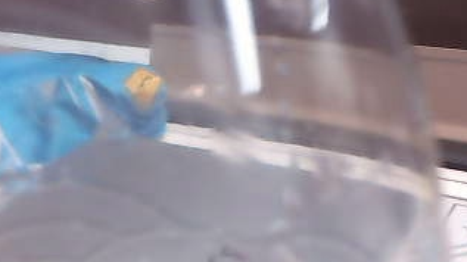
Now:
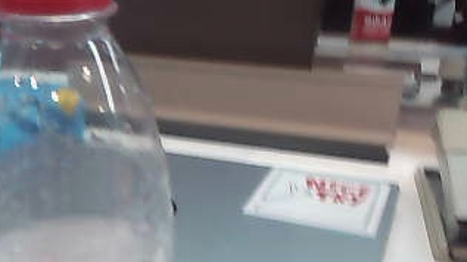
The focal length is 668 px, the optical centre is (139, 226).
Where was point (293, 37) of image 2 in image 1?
[461, 6]
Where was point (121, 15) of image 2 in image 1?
out of view
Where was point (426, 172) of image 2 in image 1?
out of view
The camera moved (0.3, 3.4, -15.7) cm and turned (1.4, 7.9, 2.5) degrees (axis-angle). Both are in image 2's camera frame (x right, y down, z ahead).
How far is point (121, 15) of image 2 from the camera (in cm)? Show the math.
In image 1: out of view, so can't triangulate
Depth by eye ≈ 76.4 cm
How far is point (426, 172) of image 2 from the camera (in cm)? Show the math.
In image 1: out of view, so can't triangulate
Depth by eye ≈ 56.5 cm
